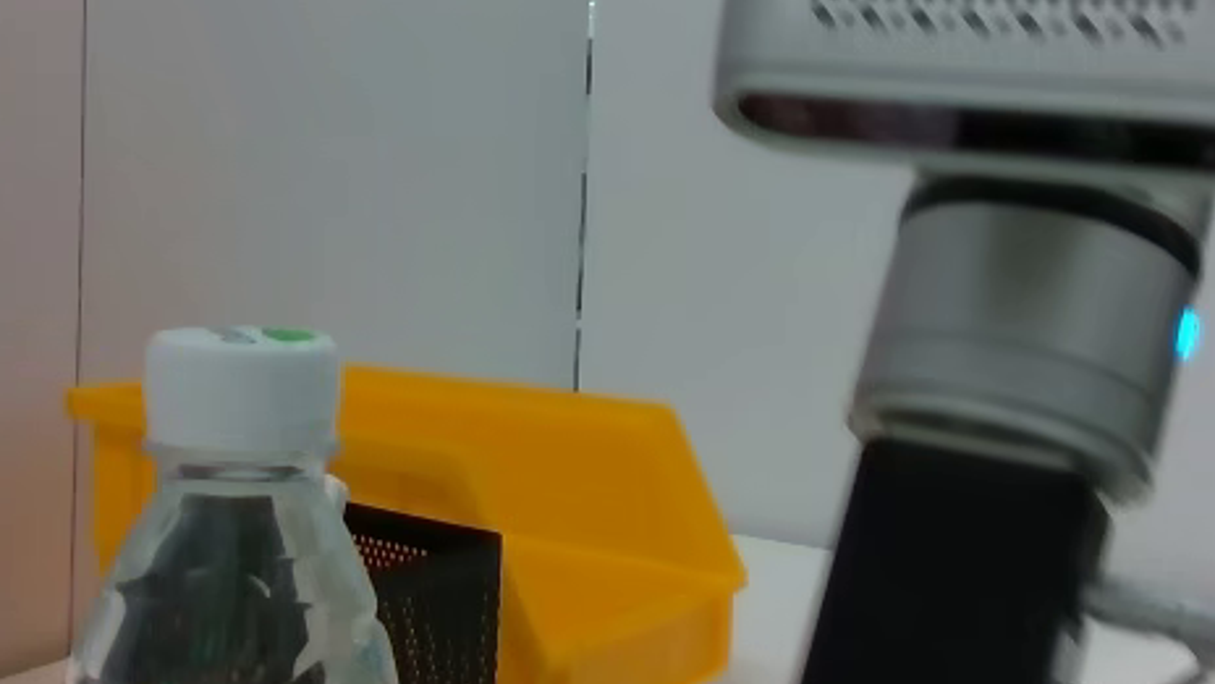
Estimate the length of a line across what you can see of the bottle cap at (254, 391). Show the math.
True span ~ 3.1 cm
Opposite edges: (145, 391), (339, 391)
Span in pixels = 339 - 145 = 194 px
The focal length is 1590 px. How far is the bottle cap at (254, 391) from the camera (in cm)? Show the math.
Distance = focal length * true span / span in pixels = 1590 * 3.1 / 194 = 25.4 cm
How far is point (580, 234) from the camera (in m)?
1.016
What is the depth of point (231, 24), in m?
0.745
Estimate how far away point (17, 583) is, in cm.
65.9
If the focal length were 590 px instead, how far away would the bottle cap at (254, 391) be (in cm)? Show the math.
Distance = focal length * true span / span in pixels = 590 * 3.1 / 194 = 9.4 cm
